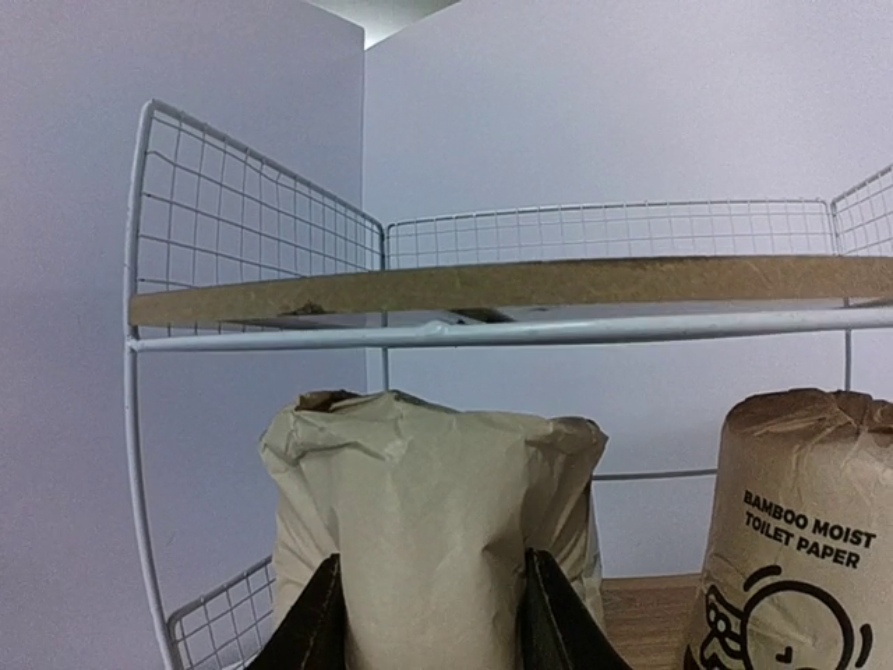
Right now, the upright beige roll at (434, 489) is 1.2 in from the gripper tips.
